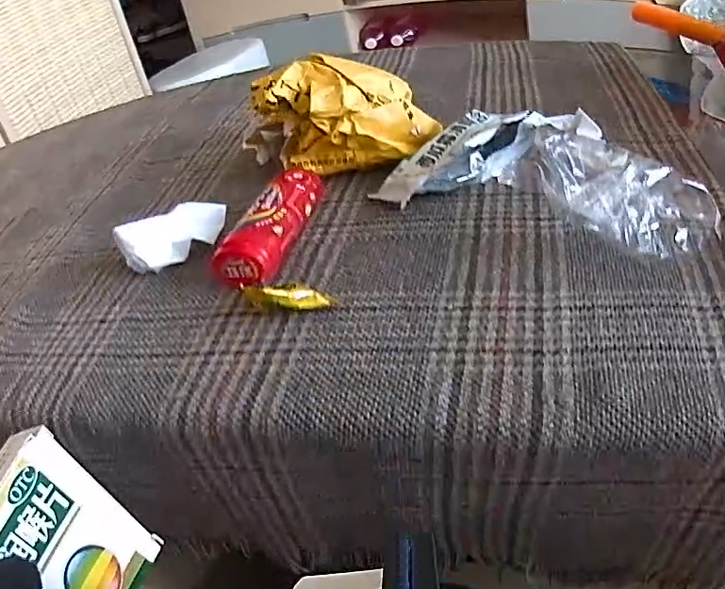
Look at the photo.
Operator: How far does the camera sit from point (271, 357) (inches)?
Robot: 10.6 inches
Operator: what is distance of point (76, 574) to the camera
(in inches)
Robot: 6.4 inches
Operator: Can you tell me which is farther away, point (84, 519) or point (167, 282)?
Robot: Point (167, 282)
Operator: What's the distance between point (271, 357) and point (76, 574) (inches)?
Robot: 5.3 inches
Operator: Which is nearer to us in this shot, point (363, 548) or point (526, 506)?
Robot: Point (526, 506)
Operator: How far away does point (557, 265) sit from the point where this was shot (inches)?
Robot: 11.1 inches
Operator: What is the direct line distance between point (557, 265) and point (526, 506) (inches)?
Robot: 4.7 inches
